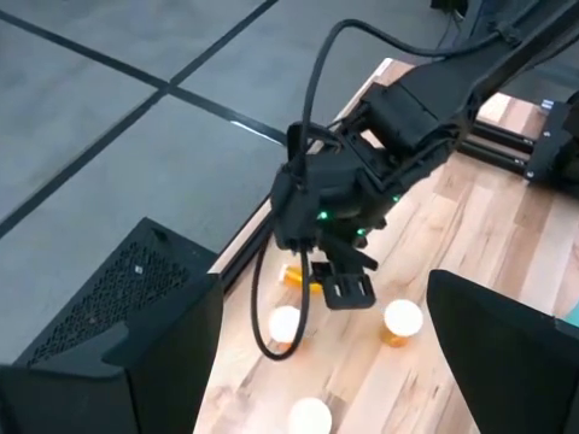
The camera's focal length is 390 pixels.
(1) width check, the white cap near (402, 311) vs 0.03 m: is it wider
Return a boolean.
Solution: True
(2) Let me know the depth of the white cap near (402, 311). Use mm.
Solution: 476
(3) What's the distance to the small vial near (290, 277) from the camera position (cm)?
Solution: 57.8
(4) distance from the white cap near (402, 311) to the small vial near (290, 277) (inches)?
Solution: 6.8
